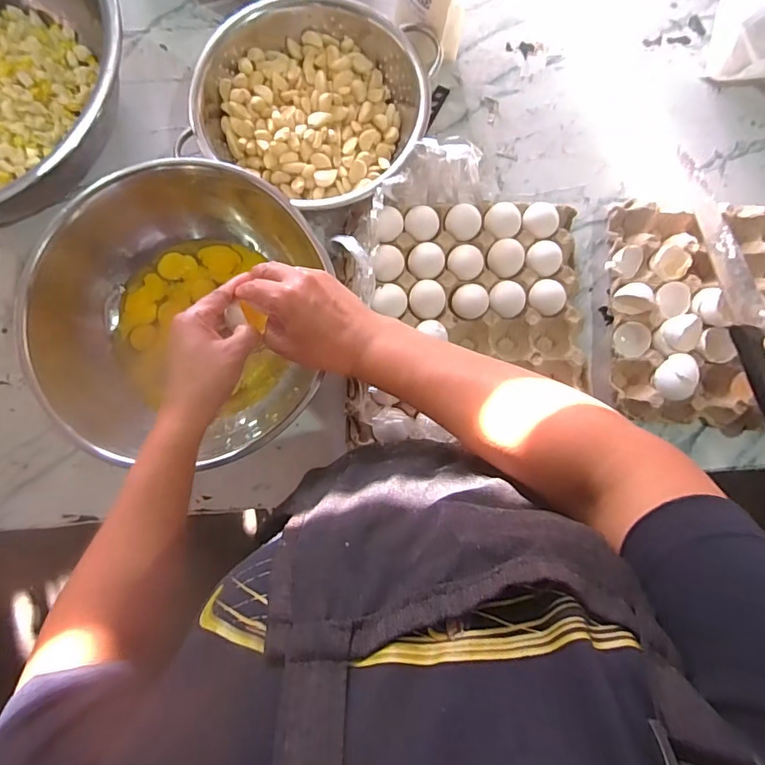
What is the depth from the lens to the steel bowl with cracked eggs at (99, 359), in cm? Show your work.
Edge pixels: (24, 269), (332, 267)
Actual size across the view ≈ 34.8 cm
Apparent size = √((332 − 24)² + (269 − 267)²) = 308 px
Focal length ≈ 500 px
Depth = focal length × actual size / apparent size = 500 × 34.8 / 308 = 56.5 cm
